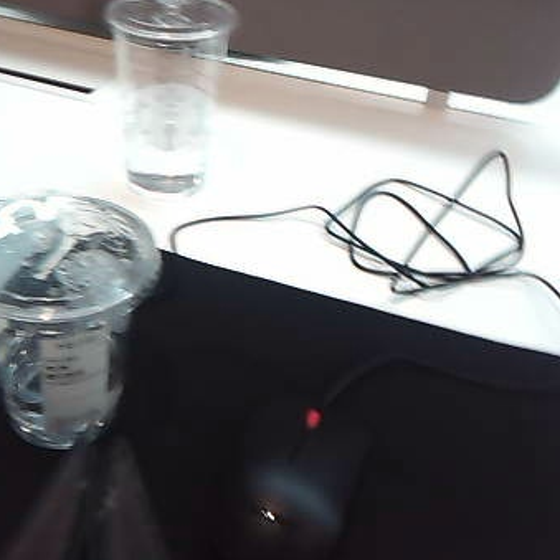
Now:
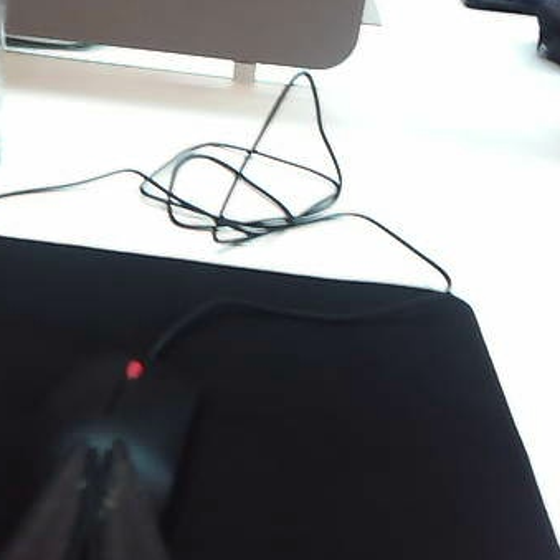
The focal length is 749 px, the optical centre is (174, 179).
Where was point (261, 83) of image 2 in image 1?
[453, 109]
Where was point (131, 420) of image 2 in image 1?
[309, 468]
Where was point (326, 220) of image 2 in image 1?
[501, 277]
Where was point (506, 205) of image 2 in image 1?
out of view
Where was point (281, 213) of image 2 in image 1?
[460, 268]
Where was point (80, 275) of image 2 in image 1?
[269, 311]
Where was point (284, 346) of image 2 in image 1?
[447, 409]
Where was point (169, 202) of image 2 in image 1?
[351, 243]
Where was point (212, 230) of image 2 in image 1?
[390, 277]
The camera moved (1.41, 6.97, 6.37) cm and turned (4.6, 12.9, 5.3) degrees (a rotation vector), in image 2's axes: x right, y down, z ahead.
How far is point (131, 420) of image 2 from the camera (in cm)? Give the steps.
Same point in image 1: (309, 468)
Lens distortion: small
Without the rotation = (309, 468) rotated by (-4.6, -12.9, -5.3) degrees = (170, 527)
Disparity in y = 527 − 420 = 107 px
Pixels from centre = 527 − 179 = 348 px
Depth = (focal length × move down − pixels from centre × move ahead) / disparity = (749 × 6.97 − 348 × 6.37) / 107 = (5220.53 − 2216.76) / 107 = 3003.77 / 107 = 28.1 cm
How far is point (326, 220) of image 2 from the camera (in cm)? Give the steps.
Same point in image 1: (501, 277)
Lens distortion: small
Without the rotation = (501, 277) rotated by (-4.6, -12.9, -5.3) degrees = (328, 309)
Disparity in y = 309 − 220 = 89 px
Pixels from centre = 309 − 179 = 130 px
Depth = (focal length × move down − pixels from centre × move ahead) / disparity = (749 × 6.97 − 130 × 6.37) / 89 = (5220.53 − 828.1) / 89 = 4392.43 / 89 = 49.4 cm
